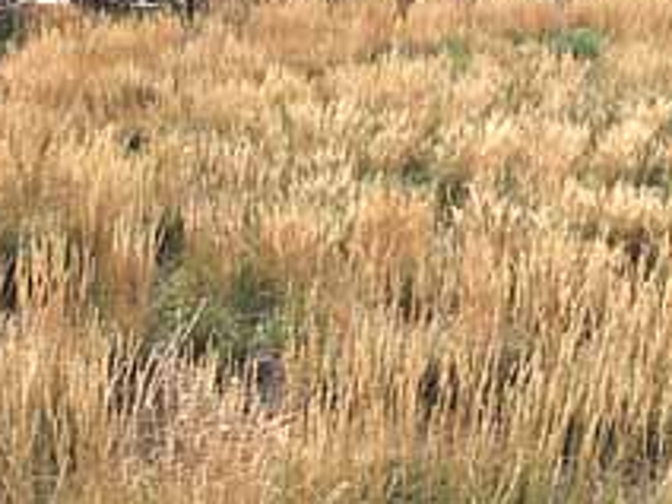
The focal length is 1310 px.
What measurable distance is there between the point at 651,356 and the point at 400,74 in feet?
17.7

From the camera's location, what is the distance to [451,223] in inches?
217

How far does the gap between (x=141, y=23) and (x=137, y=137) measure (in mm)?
3850

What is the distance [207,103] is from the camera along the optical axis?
25.8 feet

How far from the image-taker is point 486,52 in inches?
391

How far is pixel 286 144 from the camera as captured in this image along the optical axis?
22.1 feet

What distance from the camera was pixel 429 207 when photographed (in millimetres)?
5106

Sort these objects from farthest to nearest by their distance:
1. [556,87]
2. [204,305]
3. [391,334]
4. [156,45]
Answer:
[156,45] > [556,87] > [204,305] > [391,334]

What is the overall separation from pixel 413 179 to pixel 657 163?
1218 millimetres

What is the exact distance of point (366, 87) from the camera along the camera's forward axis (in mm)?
8332

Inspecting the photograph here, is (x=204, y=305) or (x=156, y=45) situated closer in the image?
(x=204, y=305)

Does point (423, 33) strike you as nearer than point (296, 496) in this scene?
No

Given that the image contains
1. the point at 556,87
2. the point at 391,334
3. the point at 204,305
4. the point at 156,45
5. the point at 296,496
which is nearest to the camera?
the point at 296,496

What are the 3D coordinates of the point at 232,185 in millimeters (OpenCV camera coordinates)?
(-450, -298, 5922)

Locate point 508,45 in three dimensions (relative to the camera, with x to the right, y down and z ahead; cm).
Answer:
(136, -162, 1022)

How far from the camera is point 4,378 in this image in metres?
3.42

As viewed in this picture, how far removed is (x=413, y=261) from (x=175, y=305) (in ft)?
2.80

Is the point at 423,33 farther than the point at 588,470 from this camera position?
Yes

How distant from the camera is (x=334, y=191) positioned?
567cm

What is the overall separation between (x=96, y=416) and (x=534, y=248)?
177cm

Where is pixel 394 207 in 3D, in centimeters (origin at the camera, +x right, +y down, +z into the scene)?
(23, -17, 502)

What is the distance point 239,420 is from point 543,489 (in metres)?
0.76

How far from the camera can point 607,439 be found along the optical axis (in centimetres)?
338
